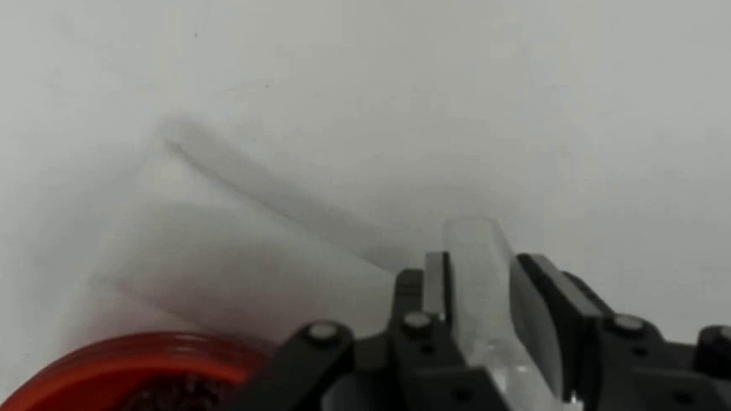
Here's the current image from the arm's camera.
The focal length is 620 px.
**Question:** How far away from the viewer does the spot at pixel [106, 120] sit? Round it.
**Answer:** 11 inches.

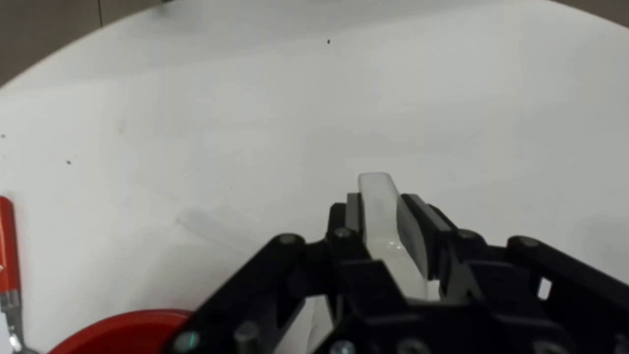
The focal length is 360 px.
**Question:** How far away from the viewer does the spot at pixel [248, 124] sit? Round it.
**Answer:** 12 inches.

